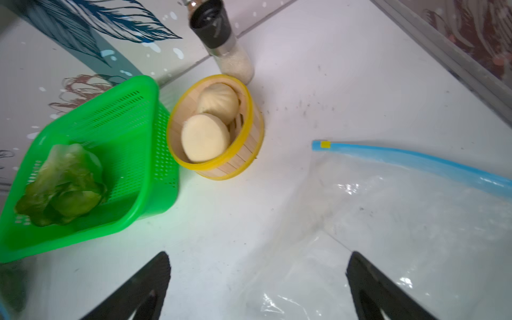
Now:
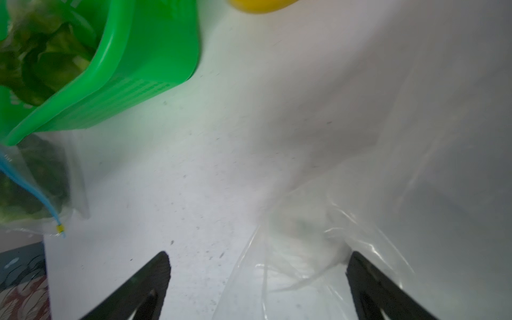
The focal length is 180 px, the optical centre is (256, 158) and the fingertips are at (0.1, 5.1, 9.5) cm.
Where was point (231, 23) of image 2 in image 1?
[198, 181]
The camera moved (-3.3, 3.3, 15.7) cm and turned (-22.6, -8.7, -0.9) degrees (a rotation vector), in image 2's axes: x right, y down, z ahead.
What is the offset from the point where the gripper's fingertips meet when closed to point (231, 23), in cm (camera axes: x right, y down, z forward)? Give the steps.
Match in image 1: (198, 181)
Lens distortion: small, but non-square pixels can throw off triangulation
Depth by eye ≈ 18.6 cm
Right of the camera ≈ -2.6 cm
Down from the camera ≈ -13.0 cm
Offset = (right, down, depth) − fingertips = (-2.6, -13.0, 18.6) − (0.1, 5.1, 9.5) = (-2.7, -18.1, 9.1) cm
Between the fingers? no
